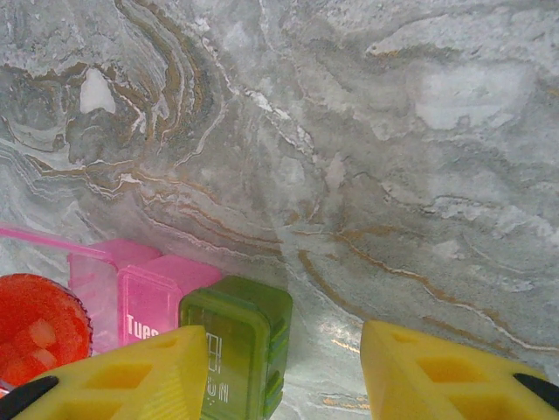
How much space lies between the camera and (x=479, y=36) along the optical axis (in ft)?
0.256

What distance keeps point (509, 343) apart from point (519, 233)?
28 mm

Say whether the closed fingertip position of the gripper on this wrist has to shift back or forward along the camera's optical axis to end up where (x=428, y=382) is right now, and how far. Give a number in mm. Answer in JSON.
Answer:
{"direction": "back", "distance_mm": 33}

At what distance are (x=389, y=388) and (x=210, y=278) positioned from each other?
6.5 cm

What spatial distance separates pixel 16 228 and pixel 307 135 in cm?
16.9

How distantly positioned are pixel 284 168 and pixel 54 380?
75 millimetres

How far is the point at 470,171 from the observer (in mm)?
83

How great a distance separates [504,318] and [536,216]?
27 mm

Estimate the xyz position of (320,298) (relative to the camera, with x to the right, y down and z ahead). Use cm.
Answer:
(1.3, 2.8, 10.6)

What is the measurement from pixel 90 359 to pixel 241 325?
0.036 meters

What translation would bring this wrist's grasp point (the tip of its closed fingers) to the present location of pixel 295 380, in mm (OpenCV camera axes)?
(4, 22, 22)

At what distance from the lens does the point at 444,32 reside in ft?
0.266

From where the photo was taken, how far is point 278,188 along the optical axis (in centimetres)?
10.7

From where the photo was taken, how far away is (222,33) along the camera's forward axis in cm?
10.8

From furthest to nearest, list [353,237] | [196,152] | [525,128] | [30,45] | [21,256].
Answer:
1. [21,256]
2. [30,45]
3. [196,152]
4. [353,237]
5. [525,128]

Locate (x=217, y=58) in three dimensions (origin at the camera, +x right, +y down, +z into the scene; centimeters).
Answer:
(-2.1, -4.9, 11.0)

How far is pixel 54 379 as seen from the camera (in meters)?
0.064

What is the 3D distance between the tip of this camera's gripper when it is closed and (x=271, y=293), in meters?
0.018

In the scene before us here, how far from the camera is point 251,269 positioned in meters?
0.116

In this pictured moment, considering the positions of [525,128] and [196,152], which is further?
[196,152]

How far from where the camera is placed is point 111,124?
13.6 centimetres

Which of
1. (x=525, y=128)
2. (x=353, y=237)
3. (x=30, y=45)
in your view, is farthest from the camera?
(x=30, y=45)

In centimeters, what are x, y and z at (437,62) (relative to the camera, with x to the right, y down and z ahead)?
(3.8, -3.6, 8.3)

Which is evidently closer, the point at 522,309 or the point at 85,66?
the point at 522,309

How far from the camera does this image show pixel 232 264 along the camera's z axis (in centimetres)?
11.9

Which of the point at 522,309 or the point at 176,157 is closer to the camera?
the point at 522,309

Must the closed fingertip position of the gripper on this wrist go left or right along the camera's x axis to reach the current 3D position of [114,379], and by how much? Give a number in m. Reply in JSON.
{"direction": "left", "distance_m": 0.036}
